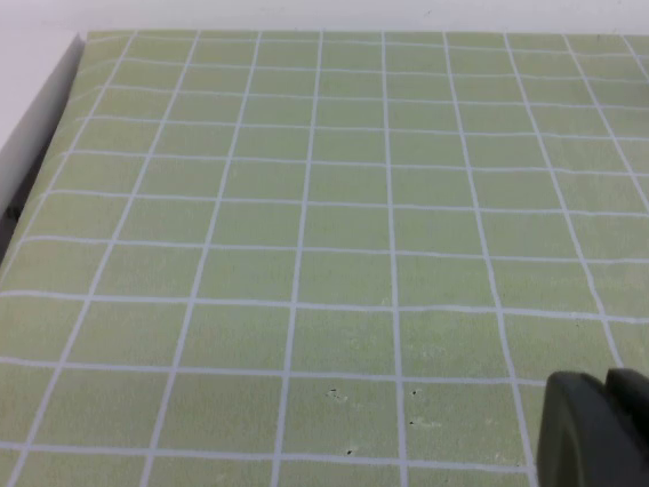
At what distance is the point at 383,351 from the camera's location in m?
0.312

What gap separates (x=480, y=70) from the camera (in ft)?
1.713

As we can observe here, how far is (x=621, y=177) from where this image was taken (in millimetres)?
419

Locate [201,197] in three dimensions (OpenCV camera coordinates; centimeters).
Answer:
(-7.1, -2.7, 39.7)

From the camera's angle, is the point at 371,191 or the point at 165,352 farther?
the point at 371,191

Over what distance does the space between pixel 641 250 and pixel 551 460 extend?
0.295m

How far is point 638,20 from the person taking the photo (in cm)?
58.2

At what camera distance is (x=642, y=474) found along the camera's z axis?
8.0cm

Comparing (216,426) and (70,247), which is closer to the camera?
(216,426)

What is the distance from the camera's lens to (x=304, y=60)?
1.738 ft

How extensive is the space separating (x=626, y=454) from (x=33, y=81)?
487 millimetres

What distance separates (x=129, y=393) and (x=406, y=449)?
0.118 meters

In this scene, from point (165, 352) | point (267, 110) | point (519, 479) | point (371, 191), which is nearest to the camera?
point (519, 479)

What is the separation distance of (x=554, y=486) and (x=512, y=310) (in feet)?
0.772

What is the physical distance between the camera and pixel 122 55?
0.527 m

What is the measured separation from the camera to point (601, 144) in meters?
0.447

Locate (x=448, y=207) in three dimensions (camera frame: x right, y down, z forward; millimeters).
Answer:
(71, -21, 394)

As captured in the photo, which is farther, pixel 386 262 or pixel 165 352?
pixel 386 262

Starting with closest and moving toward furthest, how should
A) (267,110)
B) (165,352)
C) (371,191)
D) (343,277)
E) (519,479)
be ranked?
(519,479) → (165,352) → (343,277) → (371,191) → (267,110)

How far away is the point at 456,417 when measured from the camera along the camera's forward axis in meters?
0.285

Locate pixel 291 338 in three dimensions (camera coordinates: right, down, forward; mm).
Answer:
(-15, 44, 317)

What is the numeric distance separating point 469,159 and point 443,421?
0.199 meters

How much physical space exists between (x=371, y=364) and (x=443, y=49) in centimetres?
32.6
